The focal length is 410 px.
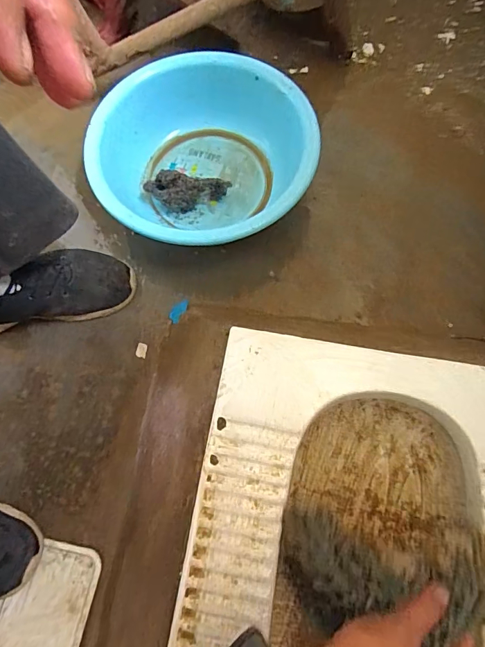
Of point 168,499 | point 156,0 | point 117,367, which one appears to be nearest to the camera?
point 168,499

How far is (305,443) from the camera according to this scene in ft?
1.823

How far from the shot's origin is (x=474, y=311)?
65.1 centimetres

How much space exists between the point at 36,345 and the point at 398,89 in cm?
80.9

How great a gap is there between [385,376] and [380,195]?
1.238 feet

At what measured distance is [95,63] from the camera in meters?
0.717

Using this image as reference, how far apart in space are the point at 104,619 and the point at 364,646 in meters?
0.344

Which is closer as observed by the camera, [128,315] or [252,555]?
[252,555]

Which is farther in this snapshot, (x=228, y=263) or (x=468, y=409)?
(x=228, y=263)

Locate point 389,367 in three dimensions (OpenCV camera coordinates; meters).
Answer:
(0.177, 0.052, 0.498)

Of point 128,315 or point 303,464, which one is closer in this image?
point 303,464

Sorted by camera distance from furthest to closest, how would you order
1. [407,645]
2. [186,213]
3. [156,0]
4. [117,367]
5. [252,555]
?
1. [156,0]
2. [186,213]
3. [117,367]
4. [252,555]
5. [407,645]

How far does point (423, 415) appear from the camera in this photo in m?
0.548

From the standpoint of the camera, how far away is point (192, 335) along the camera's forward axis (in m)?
0.608

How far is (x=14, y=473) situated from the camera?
0.604 m

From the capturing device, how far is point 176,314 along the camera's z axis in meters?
0.670

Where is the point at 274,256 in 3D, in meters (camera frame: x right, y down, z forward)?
(0.053, -0.113, 0.694)

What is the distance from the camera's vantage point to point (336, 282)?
2.222 feet

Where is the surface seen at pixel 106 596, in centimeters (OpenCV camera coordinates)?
(-17.3, 34.6, 53.0)

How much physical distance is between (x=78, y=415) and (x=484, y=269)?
68.1cm

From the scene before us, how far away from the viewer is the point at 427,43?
82.4 centimetres

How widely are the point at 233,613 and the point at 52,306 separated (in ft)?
1.542

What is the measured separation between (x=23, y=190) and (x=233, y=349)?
308 millimetres
